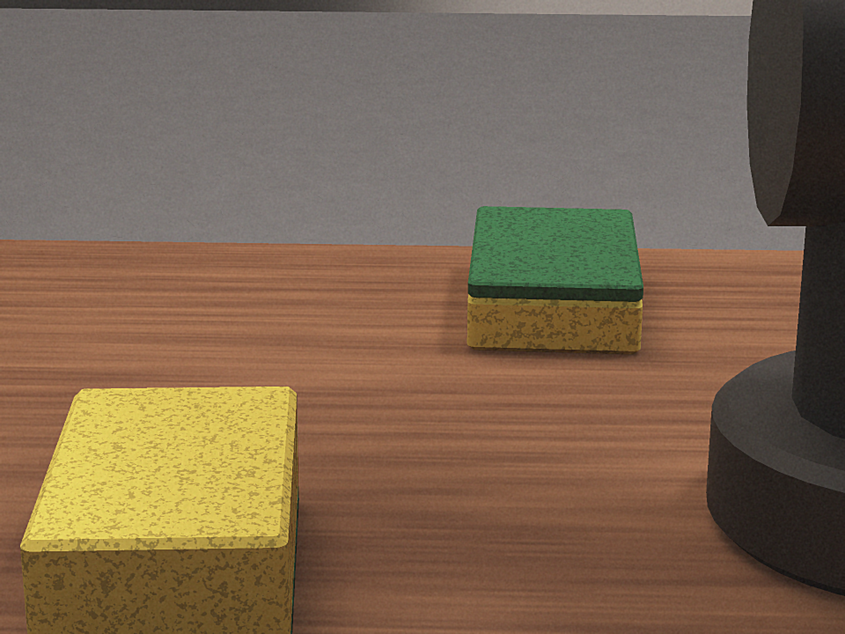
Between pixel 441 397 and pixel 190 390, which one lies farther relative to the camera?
pixel 441 397

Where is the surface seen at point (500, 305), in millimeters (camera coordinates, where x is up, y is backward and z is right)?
(4, -619, 27)

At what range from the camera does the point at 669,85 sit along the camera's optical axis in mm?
4087

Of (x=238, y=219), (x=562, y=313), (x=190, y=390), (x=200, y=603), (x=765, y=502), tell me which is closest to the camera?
(x=200, y=603)

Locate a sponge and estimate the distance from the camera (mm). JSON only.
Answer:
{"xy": [554, 281], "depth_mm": 618}

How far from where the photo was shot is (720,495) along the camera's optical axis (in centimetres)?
48.9

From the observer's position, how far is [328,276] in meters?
0.702

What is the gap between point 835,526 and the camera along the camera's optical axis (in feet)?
1.489

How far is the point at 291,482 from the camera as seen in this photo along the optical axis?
0.449 m

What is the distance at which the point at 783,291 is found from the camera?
689 millimetres

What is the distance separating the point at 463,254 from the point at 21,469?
0.817 feet

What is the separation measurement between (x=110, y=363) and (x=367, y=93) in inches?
134.76

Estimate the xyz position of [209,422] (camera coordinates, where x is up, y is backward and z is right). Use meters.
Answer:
(-0.028, -0.478, -0.057)

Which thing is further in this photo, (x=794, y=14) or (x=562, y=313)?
(x=562, y=313)

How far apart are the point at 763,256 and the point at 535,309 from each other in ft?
0.492

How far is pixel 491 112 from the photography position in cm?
383.9

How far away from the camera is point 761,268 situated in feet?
2.344

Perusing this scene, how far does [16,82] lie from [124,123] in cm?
49.4
